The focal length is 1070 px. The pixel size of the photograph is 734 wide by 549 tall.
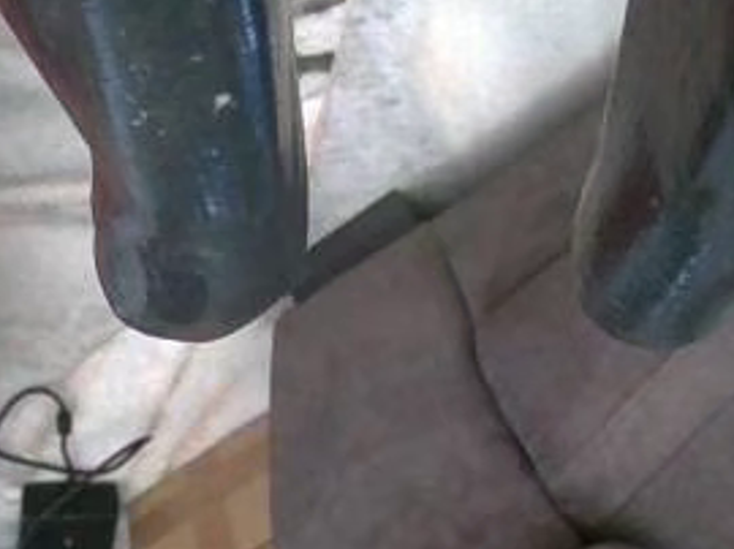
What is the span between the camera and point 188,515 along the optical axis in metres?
1.137

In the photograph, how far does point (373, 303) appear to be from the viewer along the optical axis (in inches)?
35.00

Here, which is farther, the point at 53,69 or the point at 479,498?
the point at 479,498

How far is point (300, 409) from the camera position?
870 mm

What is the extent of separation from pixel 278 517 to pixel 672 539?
30.1 centimetres

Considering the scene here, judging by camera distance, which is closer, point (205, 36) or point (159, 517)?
point (205, 36)

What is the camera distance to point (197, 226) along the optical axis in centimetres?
7.7

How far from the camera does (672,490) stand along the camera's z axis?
0.668 metres

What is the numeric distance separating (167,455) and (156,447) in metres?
0.020

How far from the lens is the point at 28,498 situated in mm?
1153

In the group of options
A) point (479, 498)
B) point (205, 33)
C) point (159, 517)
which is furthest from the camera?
point (159, 517)

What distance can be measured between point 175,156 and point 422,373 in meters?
0.755

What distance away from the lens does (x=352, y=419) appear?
0.832m

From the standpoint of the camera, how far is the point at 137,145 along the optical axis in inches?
2.64

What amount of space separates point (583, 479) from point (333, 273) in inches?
14.19

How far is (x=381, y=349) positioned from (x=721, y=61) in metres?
0.794

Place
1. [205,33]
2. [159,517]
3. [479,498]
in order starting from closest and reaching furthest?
[205,33]
[479,498]
[159,517]

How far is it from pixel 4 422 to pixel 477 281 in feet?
1.747

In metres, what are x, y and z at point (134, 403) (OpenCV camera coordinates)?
(-0.241, 0.135, 1.106)

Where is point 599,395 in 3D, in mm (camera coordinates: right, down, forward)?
(148, 78, 685)

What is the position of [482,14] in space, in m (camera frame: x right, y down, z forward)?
(0.096, -0.215, 0.898)

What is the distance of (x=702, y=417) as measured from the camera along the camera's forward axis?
656mm
